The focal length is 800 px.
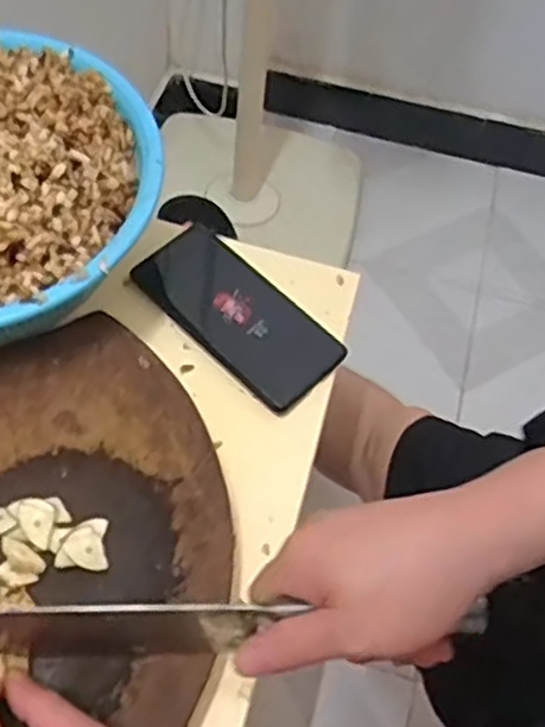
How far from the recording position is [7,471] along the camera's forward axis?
0.484 meters

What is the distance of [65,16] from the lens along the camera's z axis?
118.3cm

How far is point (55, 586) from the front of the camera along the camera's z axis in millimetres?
453

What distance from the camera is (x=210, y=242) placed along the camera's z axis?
0.610 m

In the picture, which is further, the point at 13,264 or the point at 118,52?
the point at 118,52

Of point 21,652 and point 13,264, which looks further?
point 13,264

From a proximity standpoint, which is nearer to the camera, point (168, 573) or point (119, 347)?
point (168, 573)

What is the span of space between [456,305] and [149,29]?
2.038ft

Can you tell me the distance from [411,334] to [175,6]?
0.592 meters

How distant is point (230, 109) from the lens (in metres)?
1.209

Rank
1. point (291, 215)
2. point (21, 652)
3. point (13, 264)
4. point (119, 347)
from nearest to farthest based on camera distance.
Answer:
point (21, 652)
point (13, 264)
point (119, 347)
point (291, 215)

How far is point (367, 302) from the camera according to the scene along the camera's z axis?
1199 mm

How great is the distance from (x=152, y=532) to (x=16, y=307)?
15.5cm

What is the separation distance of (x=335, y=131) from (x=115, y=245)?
89.4 centimetres

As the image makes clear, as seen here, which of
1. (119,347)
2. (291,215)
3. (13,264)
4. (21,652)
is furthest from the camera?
(291,215)

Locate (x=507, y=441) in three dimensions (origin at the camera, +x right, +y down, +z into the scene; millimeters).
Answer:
(202, 66, 700)

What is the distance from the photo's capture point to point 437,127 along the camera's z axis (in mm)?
1273

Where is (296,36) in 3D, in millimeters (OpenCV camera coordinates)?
(35, -495, 1183)

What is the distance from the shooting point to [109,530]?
1.536 feet

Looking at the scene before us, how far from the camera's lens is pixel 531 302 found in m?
1.204

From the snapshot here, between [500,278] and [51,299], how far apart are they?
2.923 ft

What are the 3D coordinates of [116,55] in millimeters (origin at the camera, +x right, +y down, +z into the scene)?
(-245, -485, 1221)

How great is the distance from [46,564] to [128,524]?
0.168 ft
